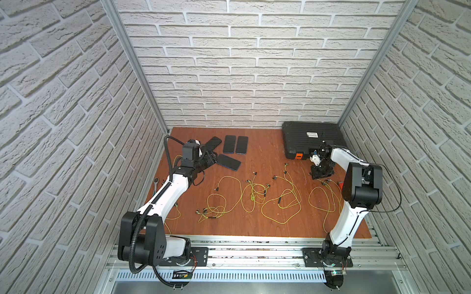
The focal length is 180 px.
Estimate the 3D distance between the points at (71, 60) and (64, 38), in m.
0.058
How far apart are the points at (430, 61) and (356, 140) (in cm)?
48.9
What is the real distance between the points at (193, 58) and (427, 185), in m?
1.114
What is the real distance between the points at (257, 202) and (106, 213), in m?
0.657
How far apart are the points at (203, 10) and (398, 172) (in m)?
1.065
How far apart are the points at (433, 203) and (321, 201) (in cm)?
40.4
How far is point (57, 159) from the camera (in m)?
0.522
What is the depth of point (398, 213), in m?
0.764
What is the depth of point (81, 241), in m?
0.614
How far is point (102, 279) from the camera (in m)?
0.717
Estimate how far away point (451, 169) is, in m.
0.570
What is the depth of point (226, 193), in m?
0.951
